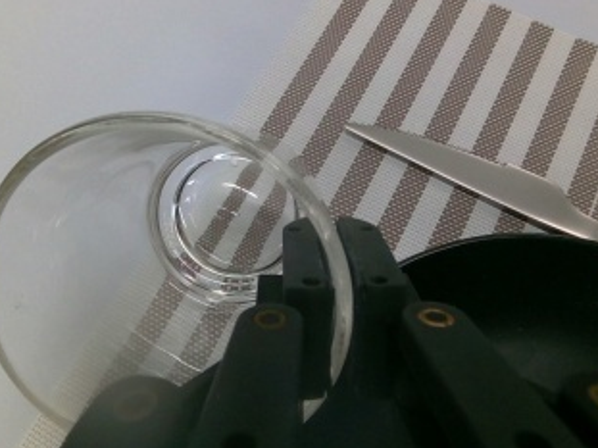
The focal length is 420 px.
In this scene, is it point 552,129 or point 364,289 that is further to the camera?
point 552,129

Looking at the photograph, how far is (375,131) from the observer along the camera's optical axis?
0.637 feet

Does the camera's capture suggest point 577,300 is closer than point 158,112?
Yes

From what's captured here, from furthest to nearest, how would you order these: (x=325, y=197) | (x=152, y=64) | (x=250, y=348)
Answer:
1. (x=152, y=64)
2. (x=325, y=197)
3. (x=250, y=348)

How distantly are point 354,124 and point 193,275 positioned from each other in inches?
3.96

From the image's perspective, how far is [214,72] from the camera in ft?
0.675

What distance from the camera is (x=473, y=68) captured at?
20.7cm

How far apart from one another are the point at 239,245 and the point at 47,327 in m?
0.079

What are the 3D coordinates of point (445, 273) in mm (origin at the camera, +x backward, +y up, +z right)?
(-155, -18, 54)

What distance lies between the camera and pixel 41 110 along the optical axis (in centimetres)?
19.9

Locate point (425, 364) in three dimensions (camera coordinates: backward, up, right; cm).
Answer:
(-6.3, -2.1, 1.9)

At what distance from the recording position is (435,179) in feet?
0.623

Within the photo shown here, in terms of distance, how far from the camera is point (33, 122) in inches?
7.77

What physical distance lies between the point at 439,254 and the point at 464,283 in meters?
0.017

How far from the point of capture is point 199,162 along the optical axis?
167 mm

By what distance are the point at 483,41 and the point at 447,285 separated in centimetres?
13.3

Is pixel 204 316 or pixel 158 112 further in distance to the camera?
pixel 158 112

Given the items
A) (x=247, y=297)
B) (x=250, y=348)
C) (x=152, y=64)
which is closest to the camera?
(x=250, y=348)

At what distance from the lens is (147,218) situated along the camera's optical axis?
16.6 centimetres

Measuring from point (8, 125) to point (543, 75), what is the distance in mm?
261

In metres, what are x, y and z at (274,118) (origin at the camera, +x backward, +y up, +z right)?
(-0.198, 0.050, -0.012)

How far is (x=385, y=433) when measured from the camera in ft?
0.453

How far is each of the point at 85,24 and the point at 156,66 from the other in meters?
0.048
